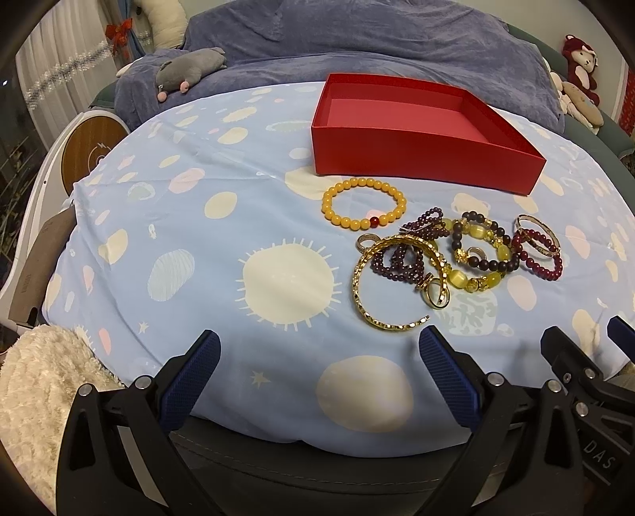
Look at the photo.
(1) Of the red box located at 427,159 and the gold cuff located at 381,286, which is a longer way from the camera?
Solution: red box
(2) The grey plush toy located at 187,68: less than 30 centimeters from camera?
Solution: No.
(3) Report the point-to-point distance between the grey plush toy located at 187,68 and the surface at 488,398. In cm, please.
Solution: 130.8
